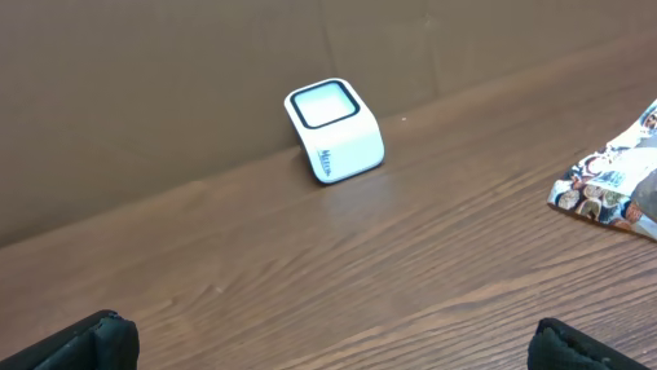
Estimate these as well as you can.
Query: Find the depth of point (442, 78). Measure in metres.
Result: 0.64
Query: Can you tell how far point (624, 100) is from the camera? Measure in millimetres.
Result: 495
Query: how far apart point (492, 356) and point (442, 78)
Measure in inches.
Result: 19
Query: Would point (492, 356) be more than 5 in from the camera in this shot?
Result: Yes
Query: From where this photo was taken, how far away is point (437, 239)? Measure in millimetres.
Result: 368
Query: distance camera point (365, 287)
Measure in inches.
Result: 13
